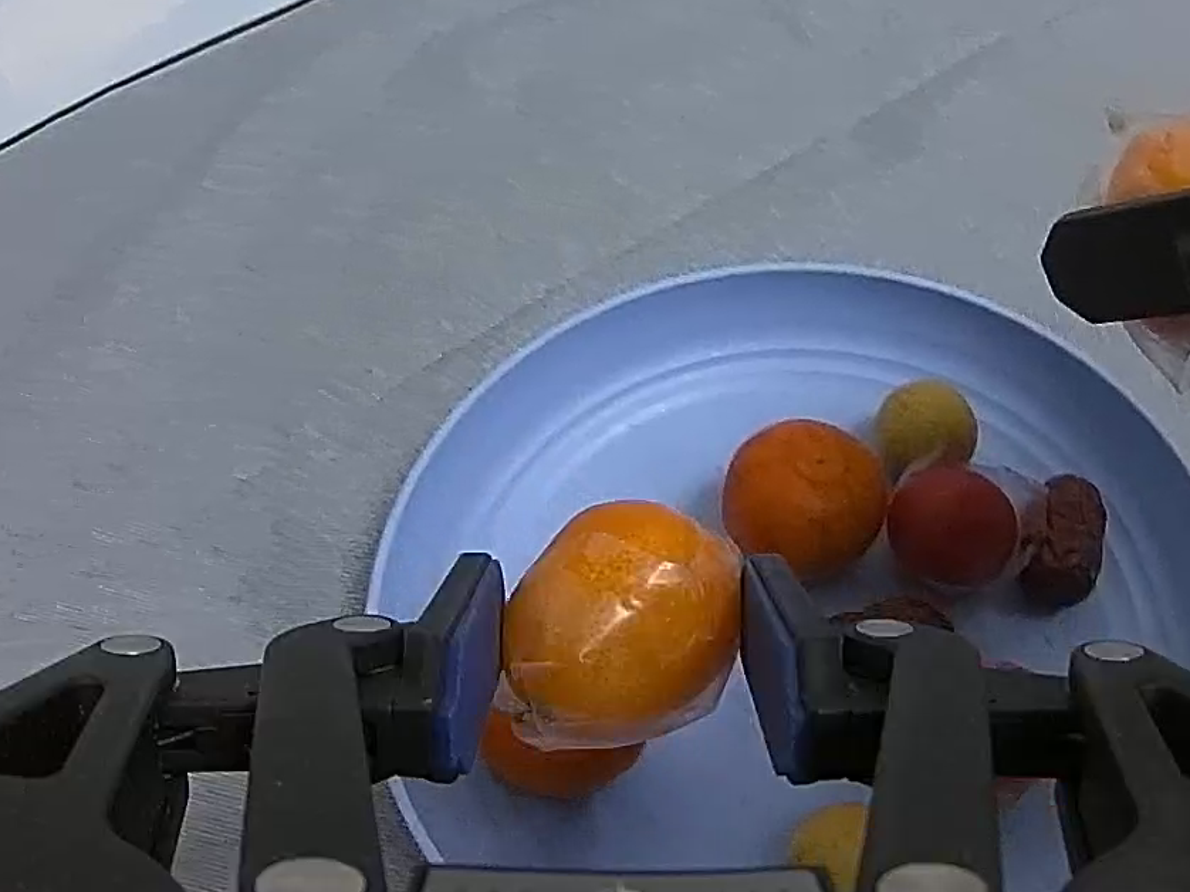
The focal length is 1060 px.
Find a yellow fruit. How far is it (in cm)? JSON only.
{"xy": [928, 426], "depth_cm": 25.0}
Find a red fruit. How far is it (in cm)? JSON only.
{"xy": [950, 521], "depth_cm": 22.6}
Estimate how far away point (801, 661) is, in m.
0.106
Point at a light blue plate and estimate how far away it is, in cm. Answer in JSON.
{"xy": [519, 426], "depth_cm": 25.9}
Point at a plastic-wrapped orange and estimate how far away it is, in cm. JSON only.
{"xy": [619, 622], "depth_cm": 13.8}
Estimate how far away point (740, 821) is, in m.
0.204
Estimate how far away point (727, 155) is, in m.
0.350
